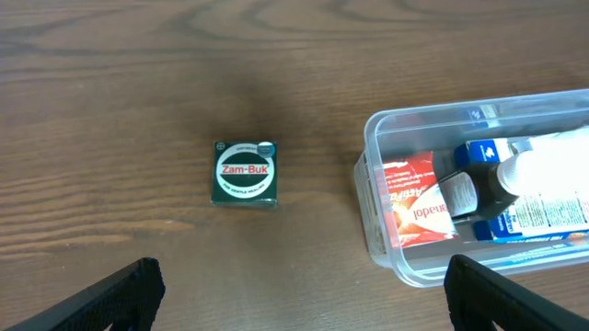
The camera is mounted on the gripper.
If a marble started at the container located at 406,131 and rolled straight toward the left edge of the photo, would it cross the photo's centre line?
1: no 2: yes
2: yes
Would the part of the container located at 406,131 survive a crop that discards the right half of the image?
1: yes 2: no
2: no
